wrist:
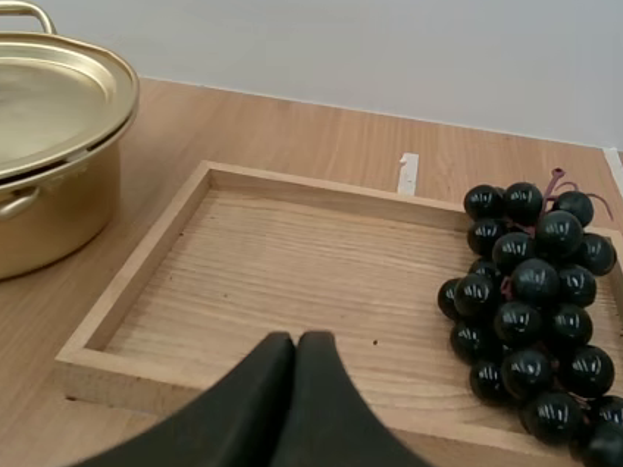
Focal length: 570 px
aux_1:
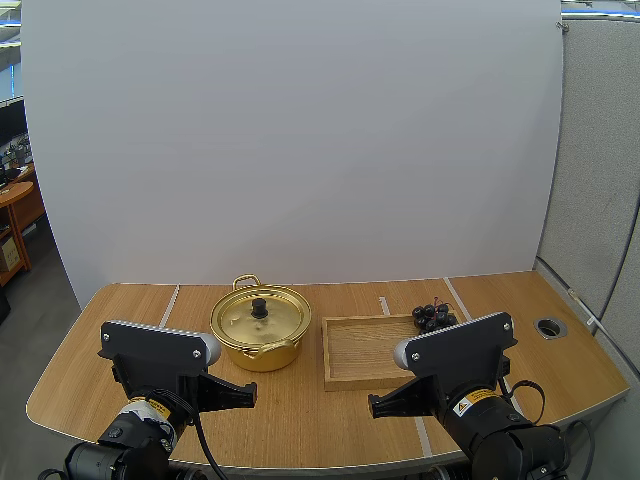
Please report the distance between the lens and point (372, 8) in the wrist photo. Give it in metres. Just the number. 0.422
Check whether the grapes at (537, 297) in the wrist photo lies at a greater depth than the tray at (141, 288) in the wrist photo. no
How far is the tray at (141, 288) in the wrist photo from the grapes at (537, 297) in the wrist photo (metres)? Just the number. 0.187
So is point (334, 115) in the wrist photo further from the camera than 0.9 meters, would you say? no
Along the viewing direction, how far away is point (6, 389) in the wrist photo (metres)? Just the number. 0.257
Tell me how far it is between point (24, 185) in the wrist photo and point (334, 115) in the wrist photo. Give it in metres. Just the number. 0.264
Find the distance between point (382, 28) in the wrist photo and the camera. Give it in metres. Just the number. 0.431
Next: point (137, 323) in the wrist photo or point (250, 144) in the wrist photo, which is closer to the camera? point (137, 323) in the wrist photo
